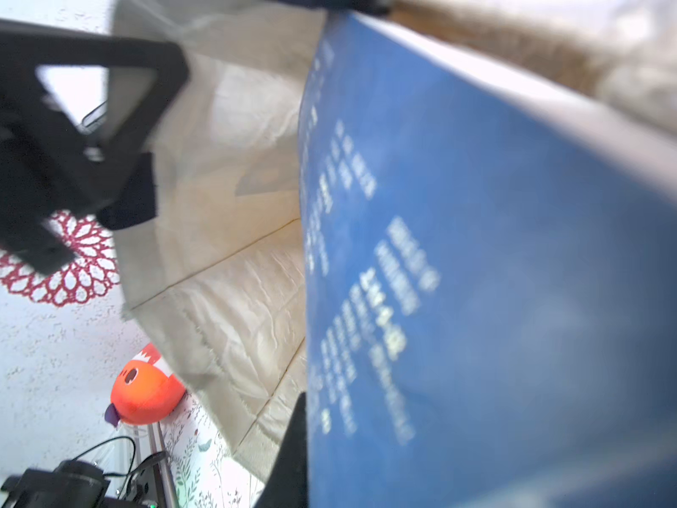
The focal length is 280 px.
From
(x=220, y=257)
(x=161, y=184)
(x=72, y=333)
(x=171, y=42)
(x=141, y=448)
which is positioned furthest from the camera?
(x=72, y=333)

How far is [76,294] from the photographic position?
504 mm

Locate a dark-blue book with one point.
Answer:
(498, 285)

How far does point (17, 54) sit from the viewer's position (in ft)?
0.31

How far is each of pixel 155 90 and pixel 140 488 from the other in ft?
1.60

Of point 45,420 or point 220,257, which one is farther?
point 45,420

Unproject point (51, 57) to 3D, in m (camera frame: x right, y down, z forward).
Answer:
(-0.110, -0.070, 0.103)

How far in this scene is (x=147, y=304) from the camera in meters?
0.18

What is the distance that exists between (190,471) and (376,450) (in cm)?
42.2

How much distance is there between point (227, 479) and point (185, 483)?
8.6 cm

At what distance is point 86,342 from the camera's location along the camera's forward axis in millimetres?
521

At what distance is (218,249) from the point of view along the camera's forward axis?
0.737 feet

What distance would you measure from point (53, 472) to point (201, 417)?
16.5 centimetres

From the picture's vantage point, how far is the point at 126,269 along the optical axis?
166 mm

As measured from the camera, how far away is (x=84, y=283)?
51.0cm

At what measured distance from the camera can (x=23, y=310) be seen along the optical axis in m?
0.46

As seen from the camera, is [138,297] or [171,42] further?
[138,297]

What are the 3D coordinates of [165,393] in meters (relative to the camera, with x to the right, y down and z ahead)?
(-0.271, 0.202, 0.437)
